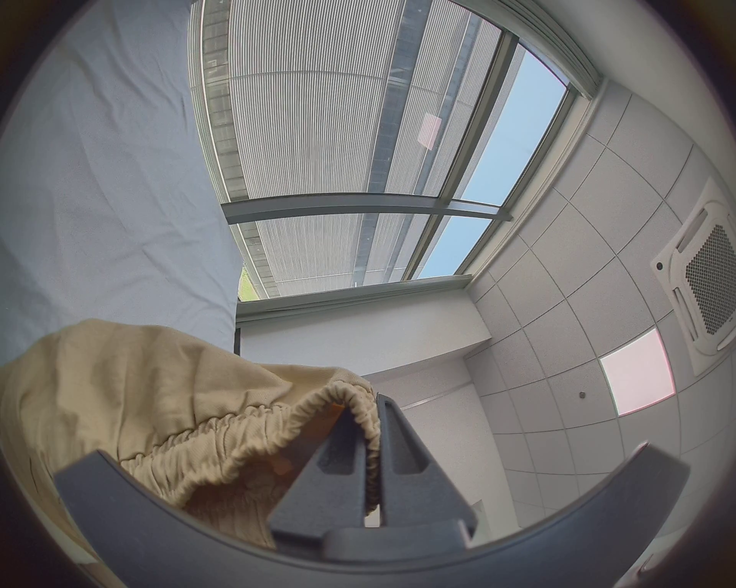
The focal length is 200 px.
Can you tell how far the spot at 382,161 is from the camera, in metres? Number only.
Answer: 1.11
Tell me the distance from the camera to the spot at 261,259. (in metres) Number only.
Answer: 1.44
What depth does the camera see the spot at 317,238 at, in metres? Number only.
Answer: 1.45
Which object, the spot at 437,210 or the spot at 279,203, has more distance to the camera?
Answer: spot at 437,210
